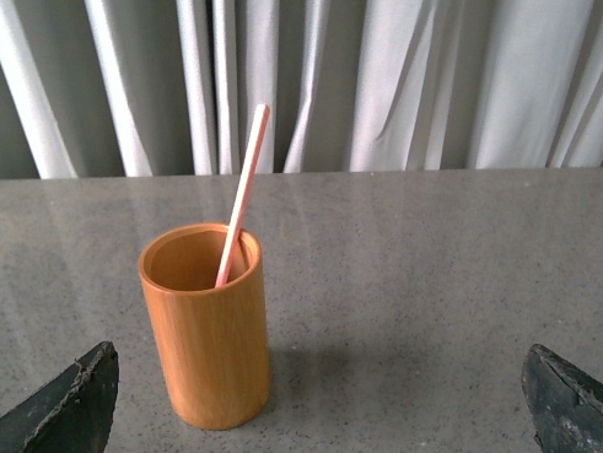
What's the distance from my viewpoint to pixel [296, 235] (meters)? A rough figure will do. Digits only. 0.58
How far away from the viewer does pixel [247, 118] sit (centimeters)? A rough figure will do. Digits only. 67
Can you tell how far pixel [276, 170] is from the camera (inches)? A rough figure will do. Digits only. 29
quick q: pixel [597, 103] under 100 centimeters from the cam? Yes
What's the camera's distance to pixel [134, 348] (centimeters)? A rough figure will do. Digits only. 42
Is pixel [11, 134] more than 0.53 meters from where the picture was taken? Yes
